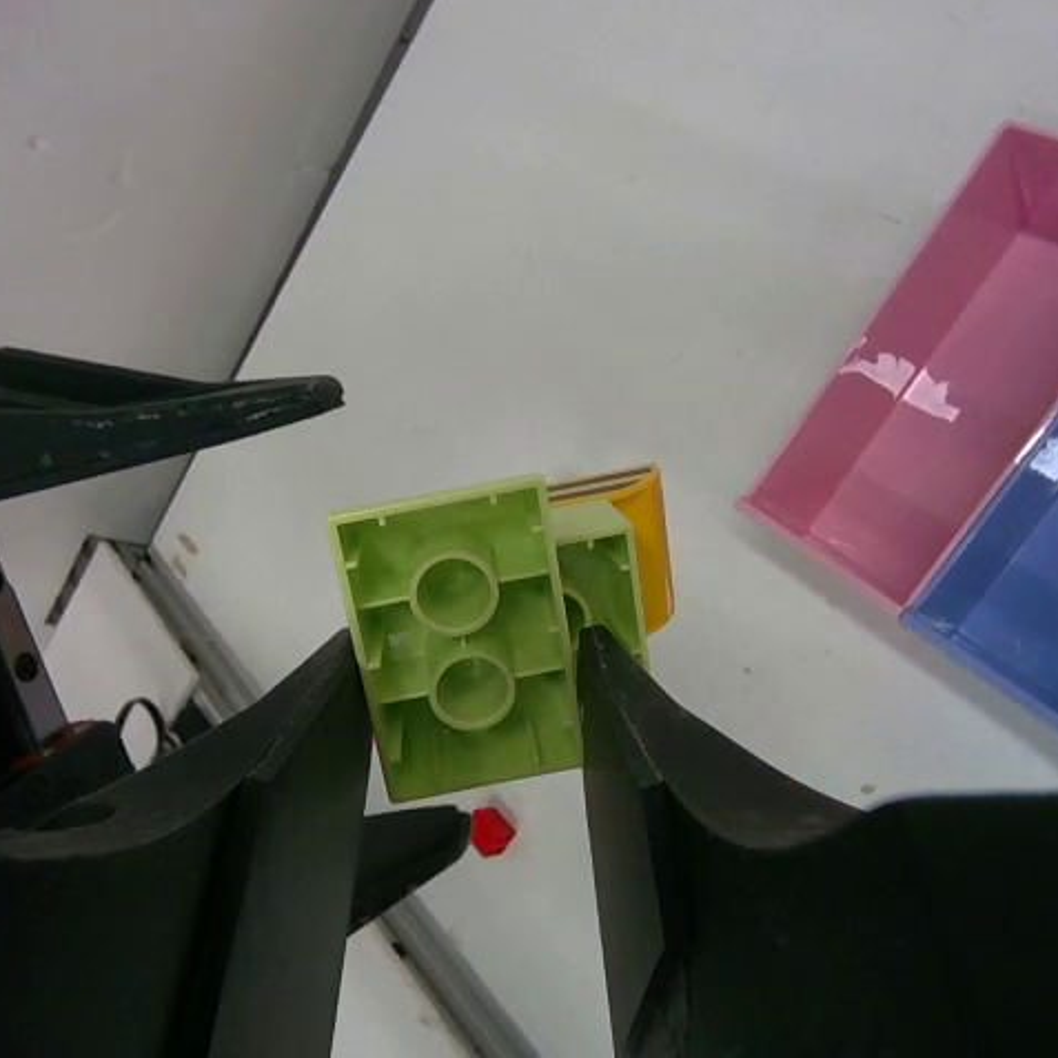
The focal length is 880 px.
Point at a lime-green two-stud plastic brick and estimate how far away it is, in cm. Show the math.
Position in the image: (449, 575)
Opposite edges: (358, 659), (565, 618)
Apparent size = sqrt((565 - 358)^2 + (659 - 618)^2) = 211 px
True size: about 3.2 cm
Depth = focal length * true size / apparent size = 880 * 3.2 / 211 = 13.3 cm
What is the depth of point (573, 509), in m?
0.159
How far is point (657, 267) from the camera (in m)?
0.466
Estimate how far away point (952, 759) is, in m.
0.344
